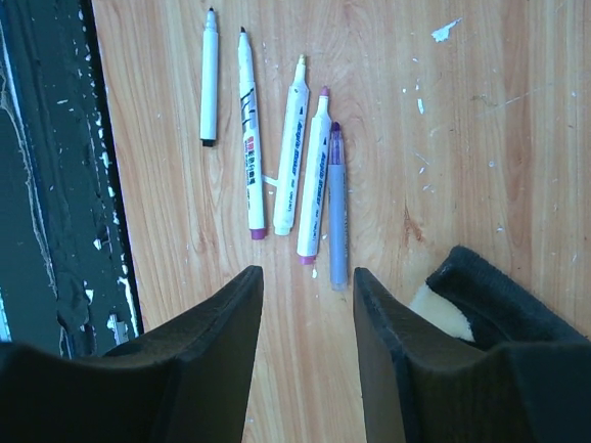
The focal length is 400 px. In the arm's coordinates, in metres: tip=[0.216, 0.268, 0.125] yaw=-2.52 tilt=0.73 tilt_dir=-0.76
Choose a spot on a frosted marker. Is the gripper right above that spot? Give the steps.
Frosted marker: pixel (299, 92)
Going straight down, the gripper lands at: (342, 230)
Offset right in the picture ≈ -0.025 m
Offset up in the picture ≈ 0.085 m
Picture right, in the arm's axes = (cos(yaw), sin(yaw)) = (cos(-2.52), sin(-2.52)) = (-0.813, -0.582)
Picture up, in the arm's axes = (-sin(yaw), cos(yaw)) = (0.582, -0.813)
Move = offset right * picture right + offset up * picture up = -0.025 * (-0.813, -0.582) + 0.085 * (0.582, -0.813) = (0.070, -0.055) m
Goal = tip + move = (0.216, 0.268) + (0.070, -0.055) = (0.286, 0.213) m
Length of the move = sqrt(0.070^2 + (-0.055)^2) = 0.089 m
Lined up (within 0.02 m)? 0.089 >= 0.02, so no
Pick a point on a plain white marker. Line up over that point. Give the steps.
Plain white marker: pixel (210, 36)
Going straight down, the gripper lands at: (342, 230)
Offset right in the picture ≈ -0.083 m
Offset up in the picture ≈ 0.121 m
Picture right, in the arm's axes = (cos(yaw), sin(yaw)) = (cos(-2.52), sin(-2.52)) = (-0.813, -0.582)
Picture up, in the arm's axes = (-sin(yaw), cos(yaw)) = (0.582, -0.813)
Move = offset right * picture right + offset up * picture up = -0.083 * (-0.813, -0.582) + 0.121 * (0.582, -0.813) = (0.138, -0.050) m
Goal = tip + move = (0.216, 0.268) + (0.138, -0.050) = (0.354, 0.218) m
Length of the move = sqrt(0.138^2 + (-0.050)^2) = 0.147 m
Lined up to begin with (within 0.02 m)? 0.147 >= 0.02, so no
